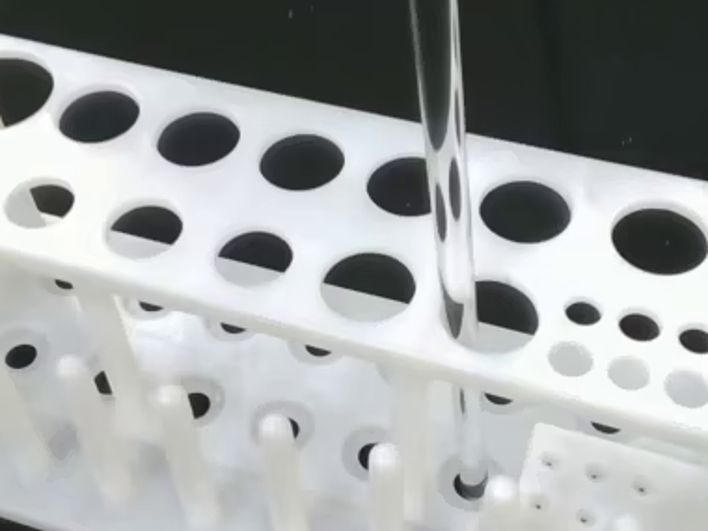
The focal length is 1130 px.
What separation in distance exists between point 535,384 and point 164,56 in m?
0.252

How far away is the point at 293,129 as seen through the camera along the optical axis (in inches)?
11.48

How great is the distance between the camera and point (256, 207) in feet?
0.902

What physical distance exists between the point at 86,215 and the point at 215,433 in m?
0.088

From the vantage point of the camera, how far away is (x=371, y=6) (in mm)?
454

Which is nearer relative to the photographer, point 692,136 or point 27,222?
point 27,222

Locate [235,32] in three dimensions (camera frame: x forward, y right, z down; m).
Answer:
(0.448, -0.046, -0.092)

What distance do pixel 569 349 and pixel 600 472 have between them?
0.229 ft

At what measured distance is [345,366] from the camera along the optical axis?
1.130ft

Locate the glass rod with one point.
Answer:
(435, 77)

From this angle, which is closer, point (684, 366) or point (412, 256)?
point (684, 366)

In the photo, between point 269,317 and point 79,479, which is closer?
point 269,317

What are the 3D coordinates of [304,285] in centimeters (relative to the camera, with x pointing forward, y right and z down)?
(26.0, -1.1, 0.5)

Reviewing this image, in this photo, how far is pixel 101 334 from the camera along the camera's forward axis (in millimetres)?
288

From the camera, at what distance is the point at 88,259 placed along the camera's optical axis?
26.6cm

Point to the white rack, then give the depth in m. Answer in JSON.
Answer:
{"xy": [278, 375], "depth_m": 0.344}

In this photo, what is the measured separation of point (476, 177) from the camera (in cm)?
28.1

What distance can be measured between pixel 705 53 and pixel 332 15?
142mm

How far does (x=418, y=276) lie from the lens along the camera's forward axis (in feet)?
0.855
